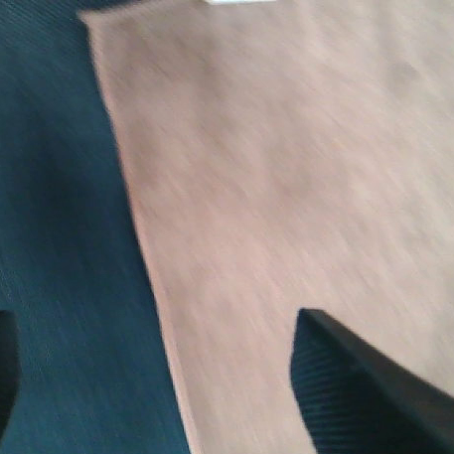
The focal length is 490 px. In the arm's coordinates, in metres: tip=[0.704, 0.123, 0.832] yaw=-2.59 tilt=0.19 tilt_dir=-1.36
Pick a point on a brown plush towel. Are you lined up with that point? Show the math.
Brown plush towel: at (294, 133)
Where the gripper would land: (136, 248)
Offset right in the image ≈ 0.069 m
Offset up in the image ≈ 0.051 m
Image right, in the arm's axes = (cos(yaw), sin(yaw)) = (cos(-2.59), sin(-2.59)) = (-0.852, -0.524)
Image up, in the arm's axes = (-sin(yaw), cos(yaw)) = (0.524, -0.852)
Move = offset right × image right + offset up × image up = 0.069 × (-0.852, -0.524) + 0.051 × (0.524, -0.852) = (-0.032, -0.080) m
New position = tip + move = (0.704, 0.123) + (-0.032, -0.080) = (0.672, 0.043) m
Length of the move = √((-0.032)² + (-0.080)²) = 0.086 m
Lined up (within 0.02 m)? 0.086 ≥ 0.02, so no
